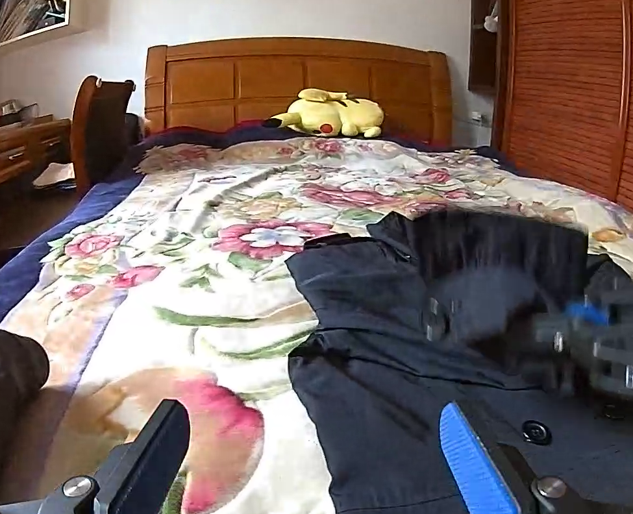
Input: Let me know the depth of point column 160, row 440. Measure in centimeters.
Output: 8.5 cm
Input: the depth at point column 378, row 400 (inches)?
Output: 10.5 in
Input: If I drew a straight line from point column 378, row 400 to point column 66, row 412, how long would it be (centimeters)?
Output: 24.5 cm
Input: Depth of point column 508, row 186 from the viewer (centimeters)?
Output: 104.5 cm
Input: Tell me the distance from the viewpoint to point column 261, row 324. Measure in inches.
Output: 15.4 in
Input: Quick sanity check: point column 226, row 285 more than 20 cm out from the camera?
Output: yes
